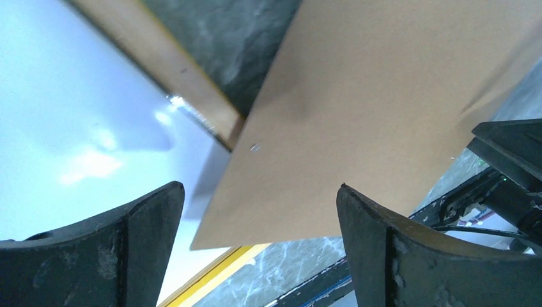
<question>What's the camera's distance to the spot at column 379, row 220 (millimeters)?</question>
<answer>Roughly 92 millimeters</answer>
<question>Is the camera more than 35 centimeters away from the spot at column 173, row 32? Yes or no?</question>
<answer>No</answer>
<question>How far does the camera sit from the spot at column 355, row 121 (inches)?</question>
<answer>Roughly 8.6 inches</answer>
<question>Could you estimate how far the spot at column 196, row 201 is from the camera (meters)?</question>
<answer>Roughly 0.208 meters</answer>
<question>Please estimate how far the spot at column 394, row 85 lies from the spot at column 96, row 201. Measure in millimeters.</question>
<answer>Roughly 227 millimeters</answer>
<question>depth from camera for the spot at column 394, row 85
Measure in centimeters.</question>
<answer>Roughly 21.4 centimeters</answer>
